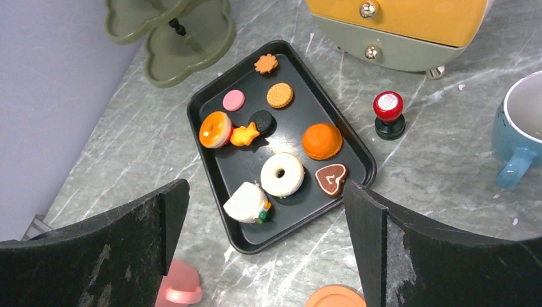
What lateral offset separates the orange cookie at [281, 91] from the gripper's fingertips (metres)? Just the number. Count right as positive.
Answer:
0.014
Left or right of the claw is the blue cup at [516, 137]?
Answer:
right
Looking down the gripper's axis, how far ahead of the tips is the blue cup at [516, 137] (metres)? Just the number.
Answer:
0.100
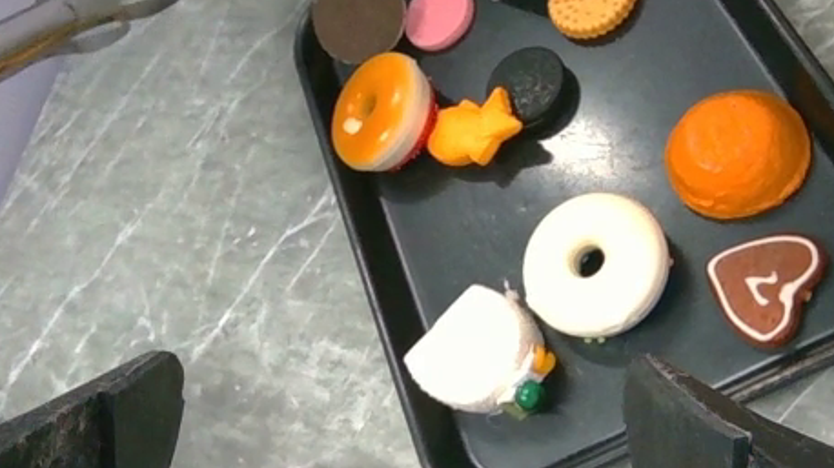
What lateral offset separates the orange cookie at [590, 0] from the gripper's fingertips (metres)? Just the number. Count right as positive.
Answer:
0.088
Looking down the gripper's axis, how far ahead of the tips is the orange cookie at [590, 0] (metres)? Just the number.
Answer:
0.296
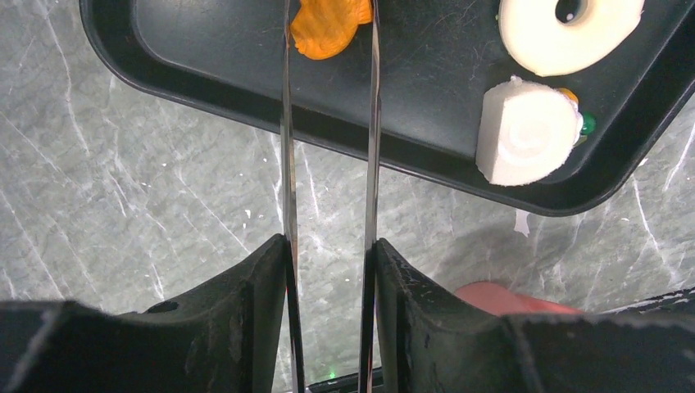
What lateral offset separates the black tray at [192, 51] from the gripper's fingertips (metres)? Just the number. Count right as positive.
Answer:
-0.094
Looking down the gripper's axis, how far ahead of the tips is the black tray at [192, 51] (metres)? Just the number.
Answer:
0.134
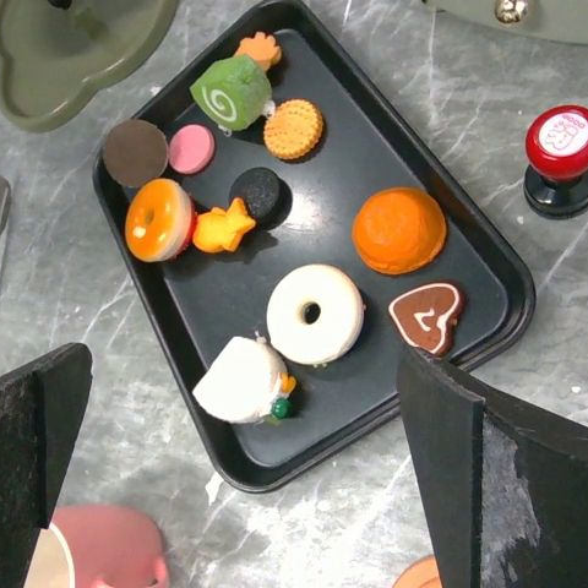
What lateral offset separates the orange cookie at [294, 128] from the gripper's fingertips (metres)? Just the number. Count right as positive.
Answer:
0.029
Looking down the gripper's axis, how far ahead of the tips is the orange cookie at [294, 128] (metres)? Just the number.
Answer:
0.282
